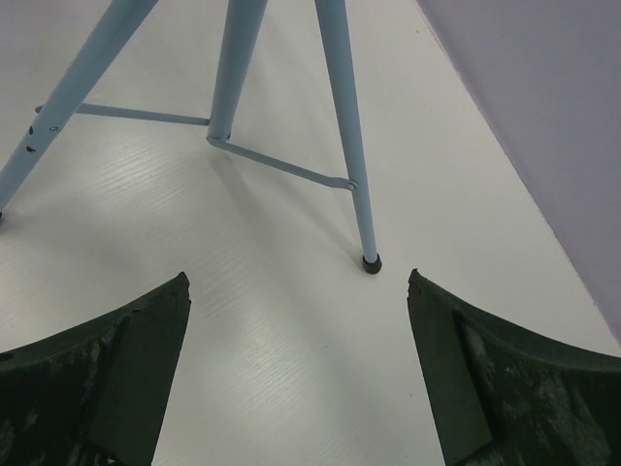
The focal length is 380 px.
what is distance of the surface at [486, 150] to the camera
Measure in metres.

The camera is 0.491 metres from the surface at [486, 150].

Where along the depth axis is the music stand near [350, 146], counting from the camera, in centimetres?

Looks like 23.7 centimetres.

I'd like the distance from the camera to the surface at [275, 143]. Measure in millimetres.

399 millimetres.

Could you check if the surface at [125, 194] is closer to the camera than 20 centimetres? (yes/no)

no

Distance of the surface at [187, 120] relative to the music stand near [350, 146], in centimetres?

About 20.9 centimetres.

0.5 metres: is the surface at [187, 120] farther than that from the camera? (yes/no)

no

